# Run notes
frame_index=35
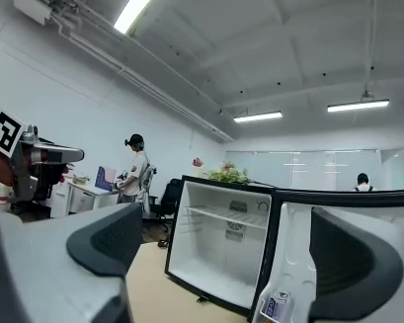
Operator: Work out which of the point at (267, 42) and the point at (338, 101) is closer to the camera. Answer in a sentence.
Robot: The point at (267, 42) is nearer.
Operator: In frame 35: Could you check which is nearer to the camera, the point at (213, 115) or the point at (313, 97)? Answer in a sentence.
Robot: The point at (313, 97) is in front.
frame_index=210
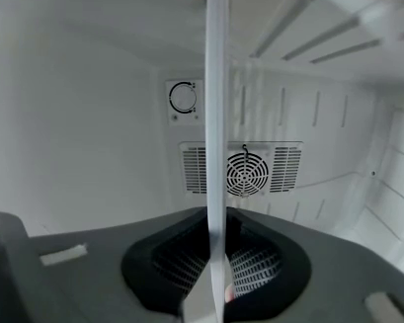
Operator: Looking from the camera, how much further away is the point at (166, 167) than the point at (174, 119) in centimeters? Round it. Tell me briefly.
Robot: 4 centimetres.
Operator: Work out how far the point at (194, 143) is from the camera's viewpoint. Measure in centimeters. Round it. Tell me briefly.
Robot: Depth: 24 centimetres.
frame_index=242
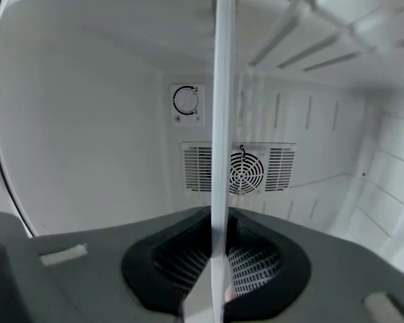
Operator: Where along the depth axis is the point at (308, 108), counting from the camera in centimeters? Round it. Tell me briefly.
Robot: Looks like 20 centimetres.
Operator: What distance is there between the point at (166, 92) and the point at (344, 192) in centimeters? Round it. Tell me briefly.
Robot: About 43 centimetres apart.
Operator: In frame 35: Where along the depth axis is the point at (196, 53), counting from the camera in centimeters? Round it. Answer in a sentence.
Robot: The camera is 293 centimetres from the point at (196, 53).
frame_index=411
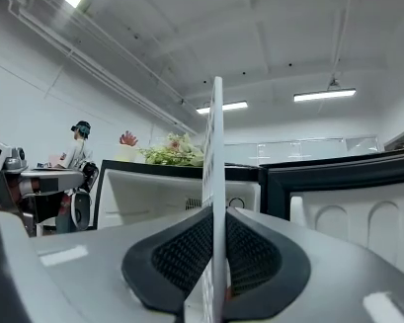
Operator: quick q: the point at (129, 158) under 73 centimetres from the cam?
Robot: yes
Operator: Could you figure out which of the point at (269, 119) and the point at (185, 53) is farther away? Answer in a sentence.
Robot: My answer is the point at (269, 119).
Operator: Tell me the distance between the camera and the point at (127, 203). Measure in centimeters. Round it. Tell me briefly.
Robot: 43 centimetres.
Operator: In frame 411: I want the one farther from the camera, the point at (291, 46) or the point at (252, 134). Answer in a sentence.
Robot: My answer is the point at (252, 134).
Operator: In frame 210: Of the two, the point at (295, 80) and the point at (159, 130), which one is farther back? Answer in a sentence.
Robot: The point at (159, 130) is further away.
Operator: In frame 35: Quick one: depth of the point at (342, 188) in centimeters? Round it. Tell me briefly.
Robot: Roughly 287 centimetres from the viewpoint.
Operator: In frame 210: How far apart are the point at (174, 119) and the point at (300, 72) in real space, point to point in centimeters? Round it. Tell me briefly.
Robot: Straight line: 21 centimetres.
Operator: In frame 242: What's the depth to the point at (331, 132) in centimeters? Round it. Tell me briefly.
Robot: Maybe 21 centimetres.
